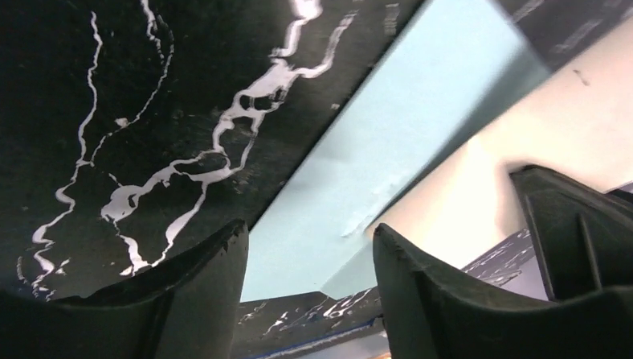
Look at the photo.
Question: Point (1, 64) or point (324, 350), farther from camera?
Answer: point (324, 350)

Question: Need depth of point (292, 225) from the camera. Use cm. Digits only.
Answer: 19.1

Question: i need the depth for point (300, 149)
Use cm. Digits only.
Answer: 14.8

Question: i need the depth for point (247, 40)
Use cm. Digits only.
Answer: 10.2

